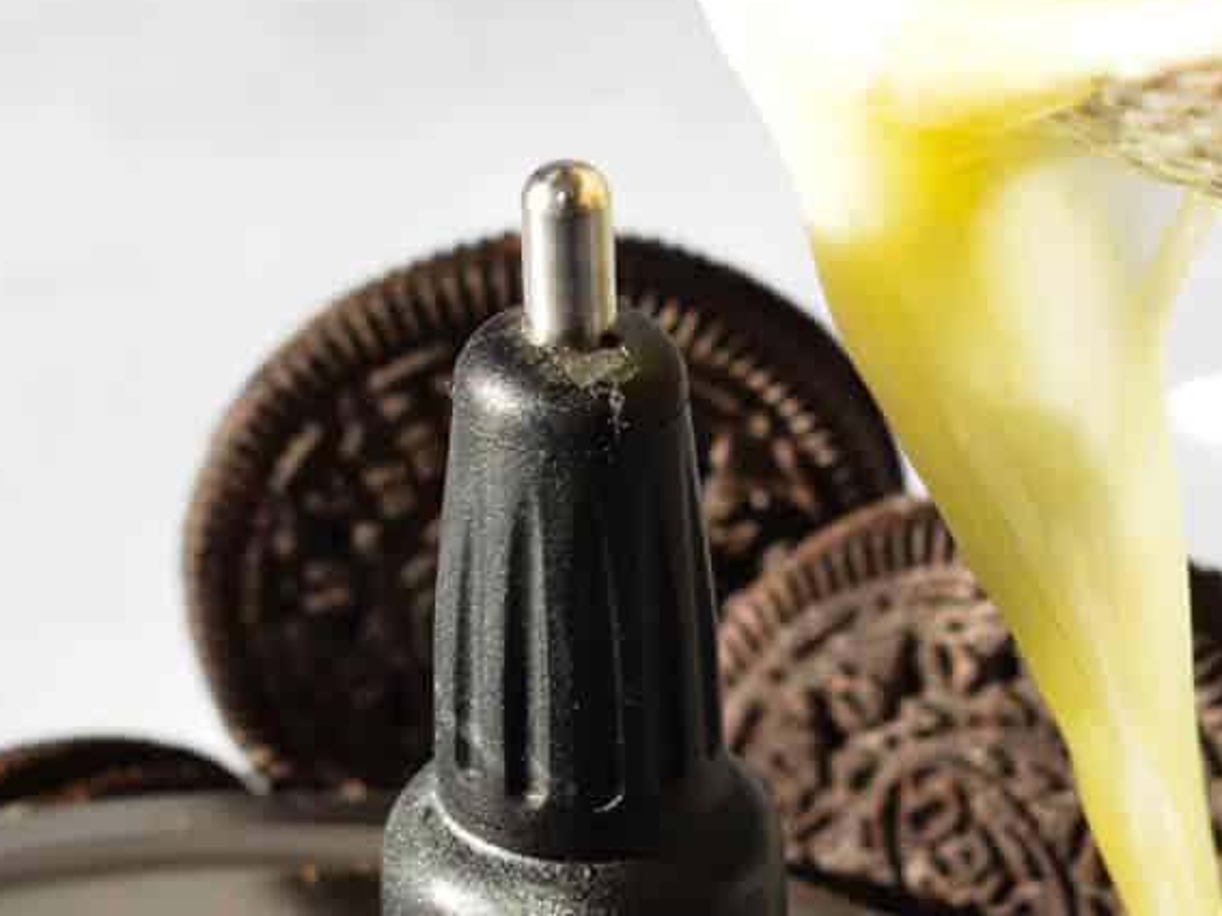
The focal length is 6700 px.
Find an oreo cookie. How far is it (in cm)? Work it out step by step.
Pixel: (380, 494)
Edges: (192, 608), (828, 339)
Size in pixels = √((828 - 192)² + (608 - 339)²) = 691 px
Actual size ≈ 4.6 cm
Distance from the camera = focal length · actual size / size in pixels = 6700 · 4.6 / 691 = 44.6 cm
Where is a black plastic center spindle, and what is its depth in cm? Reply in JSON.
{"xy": [585, 835], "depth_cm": 35.4}
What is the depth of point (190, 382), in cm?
45.5
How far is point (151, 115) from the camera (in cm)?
44.7
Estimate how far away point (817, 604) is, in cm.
43.1
